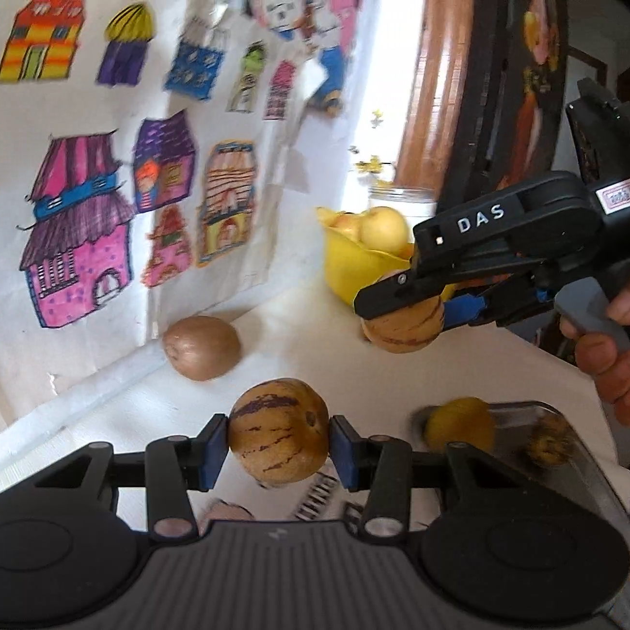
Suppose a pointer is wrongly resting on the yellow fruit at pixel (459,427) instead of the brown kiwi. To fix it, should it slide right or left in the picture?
Left
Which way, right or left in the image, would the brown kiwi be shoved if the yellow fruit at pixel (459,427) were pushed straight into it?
Left
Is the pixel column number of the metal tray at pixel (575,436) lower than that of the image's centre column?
No
